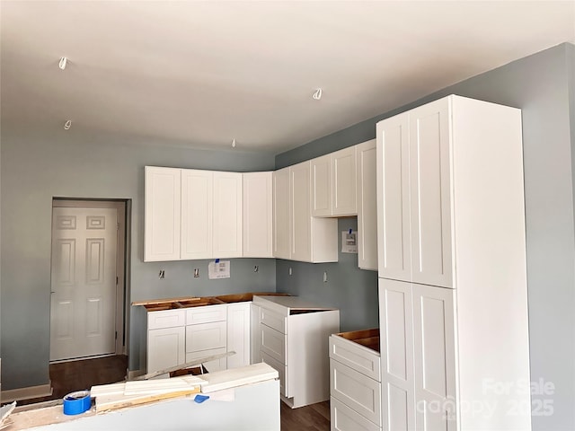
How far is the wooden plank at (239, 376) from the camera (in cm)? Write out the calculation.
Endpoints: (201, 386), (277, 371)
Real size ≈ 33.0 cm
Size in the image = sqrt((277 - 201)^2 + (386 - 371)^2) = 77 px
Focal length ≈ 400 px
Depth = focal length * real size / size in the image = 400 * 33.0 / 77 = 171.4 cm
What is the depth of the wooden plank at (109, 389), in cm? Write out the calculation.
Endpoints: (90, 392), (124, 388)
Real size ≈ 13.2 cm
Size in the image = sqrt((124 - 90)^2 + (392 - 388)^2) = 34 px
Depth = focal length * real size / size in the image = 400 * 13.2 / 34 = 155.3 cm
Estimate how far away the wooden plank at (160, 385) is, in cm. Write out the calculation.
Endpoints: (124, 387), (206, 382)
Real size ≈ 31.5 cm
Size in the image = sqrt((206 - 124)^2 + (387 - 382)^2) = 82 px
Depth = focal length * real size / size in the image = 400 * 31.5 / 82 = 153.7 cm
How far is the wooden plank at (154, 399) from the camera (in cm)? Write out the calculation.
Endpoints: (96, 407), (199, 392)
Real size ≈ 38.3 cm
Size in the image = sqrt((199 - 96)^2 + (407 - 392)^2) = 104 px
Depth = focal length * real size / size in the image = 400 * 38.3 / 104 = 147.3 cm
